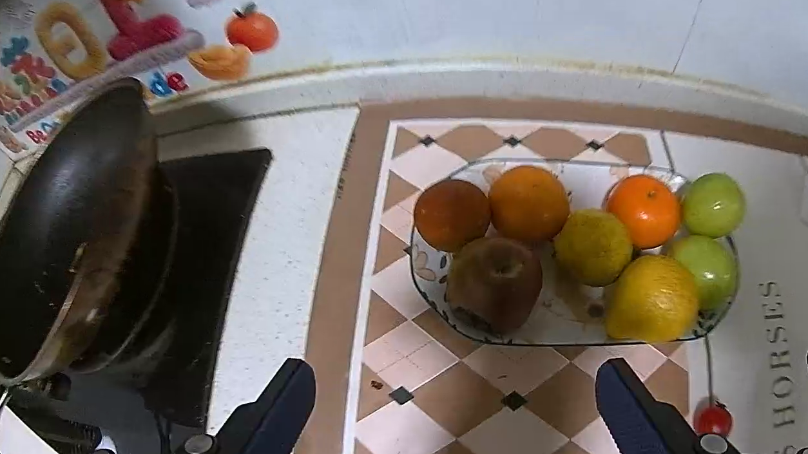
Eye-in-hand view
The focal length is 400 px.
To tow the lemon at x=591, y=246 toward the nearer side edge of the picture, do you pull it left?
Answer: No.
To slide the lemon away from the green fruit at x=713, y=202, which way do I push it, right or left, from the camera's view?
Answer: Left.
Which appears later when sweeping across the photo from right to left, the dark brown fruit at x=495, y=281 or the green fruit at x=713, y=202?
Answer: The dark brown fruit.
